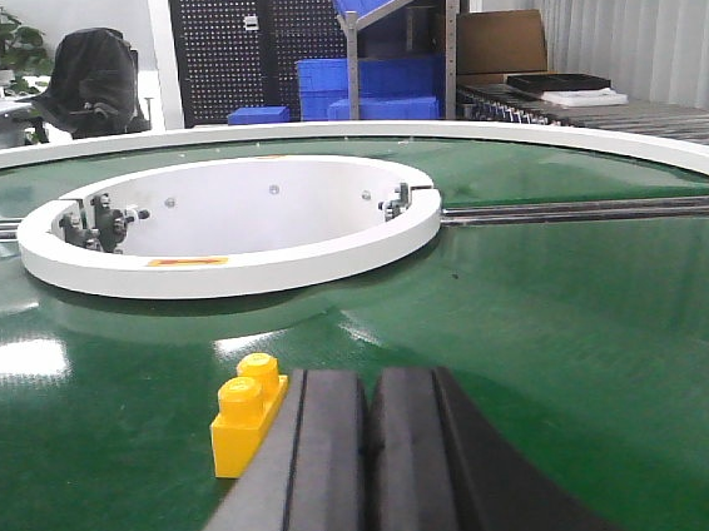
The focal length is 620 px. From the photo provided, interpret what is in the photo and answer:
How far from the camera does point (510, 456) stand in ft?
0.308

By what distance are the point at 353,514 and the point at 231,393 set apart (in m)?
0.306

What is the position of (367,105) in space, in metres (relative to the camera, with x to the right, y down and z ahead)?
(0.053, -0.659, 2.539)

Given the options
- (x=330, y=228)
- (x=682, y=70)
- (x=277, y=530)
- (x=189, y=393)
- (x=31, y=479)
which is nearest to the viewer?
(x=277, y=530)

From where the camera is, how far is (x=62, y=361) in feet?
1.775

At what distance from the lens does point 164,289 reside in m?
0.633

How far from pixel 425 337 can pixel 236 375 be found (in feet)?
0.545

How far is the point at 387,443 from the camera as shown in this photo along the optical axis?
9.5 centimetres

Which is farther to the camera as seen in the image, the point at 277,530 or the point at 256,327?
the point at 256,327

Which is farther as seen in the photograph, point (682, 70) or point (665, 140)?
point (682, 70)

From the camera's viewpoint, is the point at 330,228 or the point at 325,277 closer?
the point at 325,277

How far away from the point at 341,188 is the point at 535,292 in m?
0.601

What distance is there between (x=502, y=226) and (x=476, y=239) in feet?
0.229

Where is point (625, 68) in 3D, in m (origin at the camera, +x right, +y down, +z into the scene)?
(1.260, -0.919, 2.856)

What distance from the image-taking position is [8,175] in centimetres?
134.5

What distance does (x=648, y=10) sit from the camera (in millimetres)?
2623

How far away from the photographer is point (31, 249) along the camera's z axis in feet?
2.314

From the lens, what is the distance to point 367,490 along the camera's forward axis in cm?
8.7

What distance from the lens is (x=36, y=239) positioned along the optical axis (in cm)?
73.8

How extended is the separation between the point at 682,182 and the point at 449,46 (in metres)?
1.547

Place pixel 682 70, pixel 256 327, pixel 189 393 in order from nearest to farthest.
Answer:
pixel 189 393
pixel 256 327
pixel 682 70

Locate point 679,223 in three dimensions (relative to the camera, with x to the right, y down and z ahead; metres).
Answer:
(0.434, -0.056, 0.824)
